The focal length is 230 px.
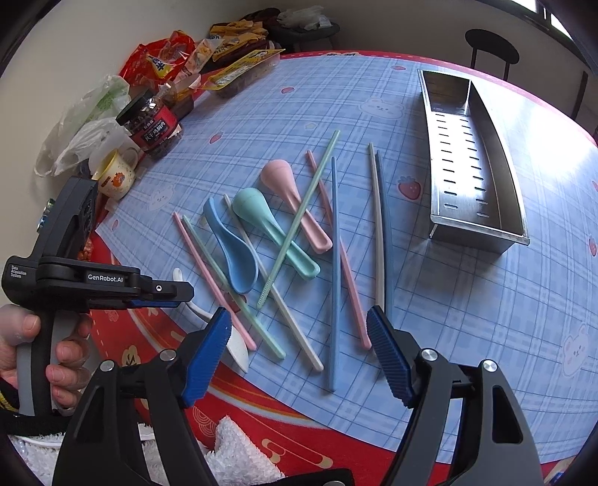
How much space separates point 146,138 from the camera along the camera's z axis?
34.6 centimetres

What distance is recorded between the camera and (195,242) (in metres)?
0.264

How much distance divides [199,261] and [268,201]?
10.3cm

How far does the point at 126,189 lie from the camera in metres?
0.383

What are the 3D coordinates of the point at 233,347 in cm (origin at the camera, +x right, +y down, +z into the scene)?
(-5.0, 7.8, 16.3)

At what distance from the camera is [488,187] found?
0.585 feet

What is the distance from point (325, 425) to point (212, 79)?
640 mm

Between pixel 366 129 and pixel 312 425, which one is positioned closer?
pixel 312 425

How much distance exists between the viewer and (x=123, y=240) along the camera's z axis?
0.329 metres

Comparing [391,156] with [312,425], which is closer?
[312,425]

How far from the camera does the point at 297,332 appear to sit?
18.1 cm

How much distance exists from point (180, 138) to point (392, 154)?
0.417 metres

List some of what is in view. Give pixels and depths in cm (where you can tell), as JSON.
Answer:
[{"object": "steel tray", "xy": [475, 224]}, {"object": "desk", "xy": [486, 318], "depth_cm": 13.9}, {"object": "jar", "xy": [151, 125], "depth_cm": 33.2}]

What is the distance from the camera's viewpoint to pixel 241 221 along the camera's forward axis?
0.829ft

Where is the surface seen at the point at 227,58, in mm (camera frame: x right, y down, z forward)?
(-259, -706, 609)

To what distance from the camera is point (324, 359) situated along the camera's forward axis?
0.563 feet

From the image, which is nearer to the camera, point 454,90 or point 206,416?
point 206,416

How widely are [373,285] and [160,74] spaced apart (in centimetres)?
82.2
